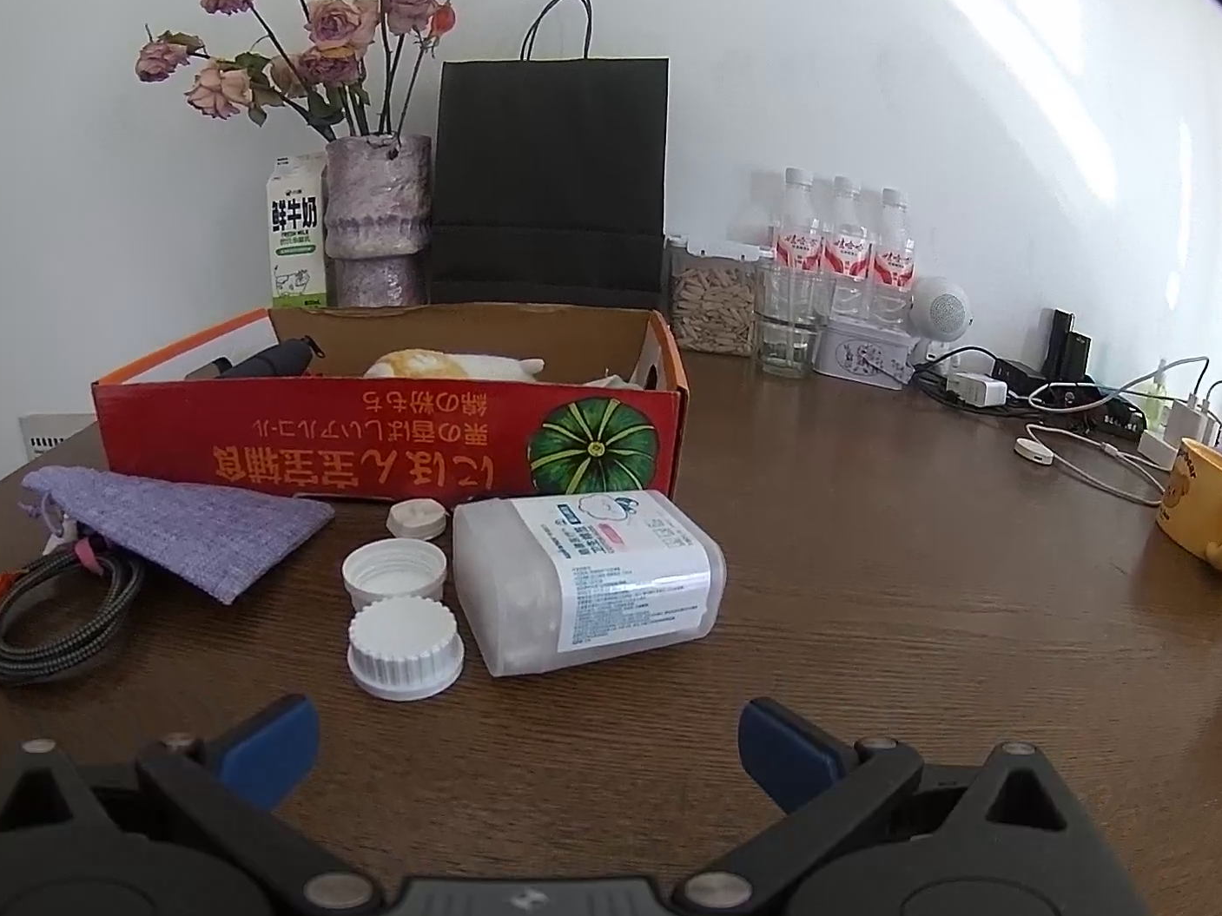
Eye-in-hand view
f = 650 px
Q1. To touch the white cap at (406, 651), would the camera have to travel farther than the white plastic bottle at (845, 240) is from it?
A1. no

Q2. Which way should a virtual pan shift the view, left or right, so that the white cap at (406, 651) drifts toward the centre?
A2. left

Q3. If a tool must reach the white cap at (406, 651) from the side facing the white plastic bottle at (845, 240), is that left or right, from the camera's view?
A3. right

Q4. Which is safer from a crop that removes the bottom part of the photo, the white plastic bottle at (845, 240) or the white cap at (406, 651)?
A4. the white plastic bottle

